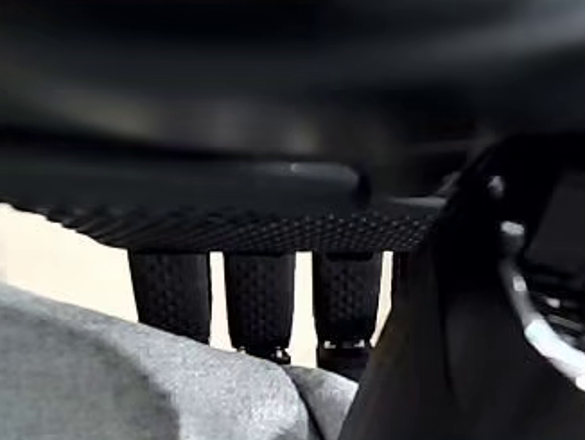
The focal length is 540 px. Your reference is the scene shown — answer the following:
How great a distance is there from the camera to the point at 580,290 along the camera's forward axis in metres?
0.057

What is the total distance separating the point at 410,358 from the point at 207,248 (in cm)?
3.5

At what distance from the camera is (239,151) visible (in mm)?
60

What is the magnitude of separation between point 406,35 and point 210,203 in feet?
0.102

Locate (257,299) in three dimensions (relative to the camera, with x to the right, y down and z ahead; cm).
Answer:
(-0.7, 1.7, 11.6)

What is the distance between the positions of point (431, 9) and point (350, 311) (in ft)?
0.281

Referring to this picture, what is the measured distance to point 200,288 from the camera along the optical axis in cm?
11.2

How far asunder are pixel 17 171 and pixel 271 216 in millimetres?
31

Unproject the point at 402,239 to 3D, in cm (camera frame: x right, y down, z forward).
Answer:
(1.7, 0.3, 8.2)

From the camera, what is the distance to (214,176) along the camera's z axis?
6.4cm

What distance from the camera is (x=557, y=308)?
0.185 feet

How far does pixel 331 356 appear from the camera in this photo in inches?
5.05

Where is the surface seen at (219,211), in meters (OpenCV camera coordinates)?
(-0.009, -0.001, 0.074)

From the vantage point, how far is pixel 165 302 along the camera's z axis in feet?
0.355

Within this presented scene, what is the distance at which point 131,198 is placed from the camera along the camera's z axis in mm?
67

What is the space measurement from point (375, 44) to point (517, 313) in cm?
2.7

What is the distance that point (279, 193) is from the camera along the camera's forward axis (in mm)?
65
